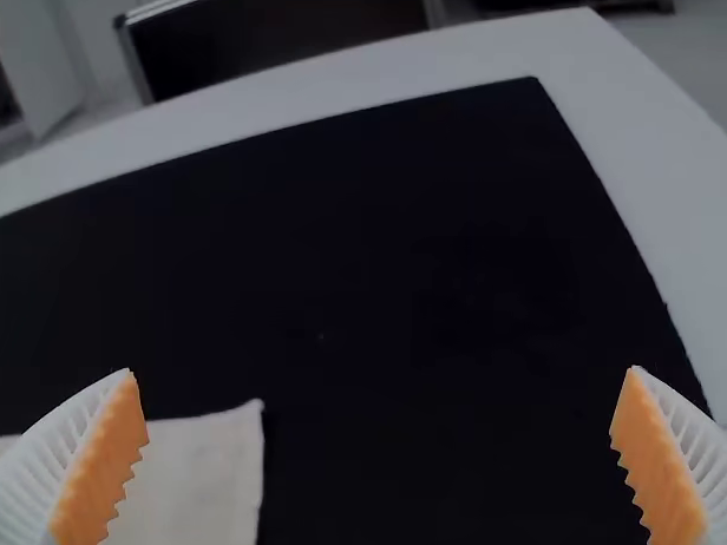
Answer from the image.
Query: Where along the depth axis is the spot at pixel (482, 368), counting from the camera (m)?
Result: approx. 0.428m
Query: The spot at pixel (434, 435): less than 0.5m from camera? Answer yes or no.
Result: yes
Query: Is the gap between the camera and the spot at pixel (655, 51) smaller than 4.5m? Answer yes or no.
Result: yes
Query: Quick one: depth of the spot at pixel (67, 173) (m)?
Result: approx. 0.884m
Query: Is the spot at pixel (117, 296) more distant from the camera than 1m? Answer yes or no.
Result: no
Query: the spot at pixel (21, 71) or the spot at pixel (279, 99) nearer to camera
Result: the spot at pixel (279, 99)
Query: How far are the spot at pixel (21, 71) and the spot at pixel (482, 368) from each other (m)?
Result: approx. 3.460m
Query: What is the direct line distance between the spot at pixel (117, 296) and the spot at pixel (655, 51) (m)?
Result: approx. 2.537m
